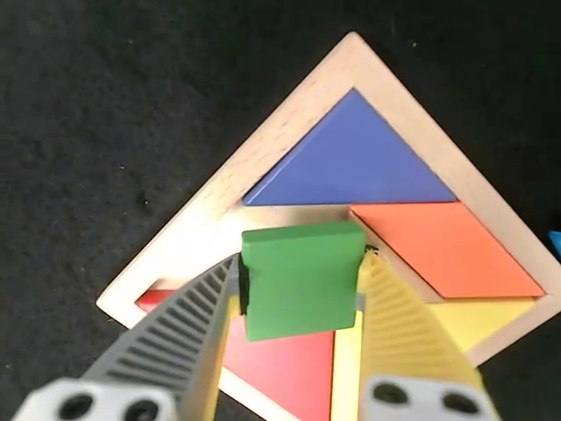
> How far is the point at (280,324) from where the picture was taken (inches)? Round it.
5
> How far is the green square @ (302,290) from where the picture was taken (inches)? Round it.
5
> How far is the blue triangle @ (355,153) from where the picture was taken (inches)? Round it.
5
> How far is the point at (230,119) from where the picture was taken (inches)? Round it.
4
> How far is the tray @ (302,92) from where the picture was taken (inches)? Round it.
4
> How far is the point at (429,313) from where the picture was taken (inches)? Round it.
4
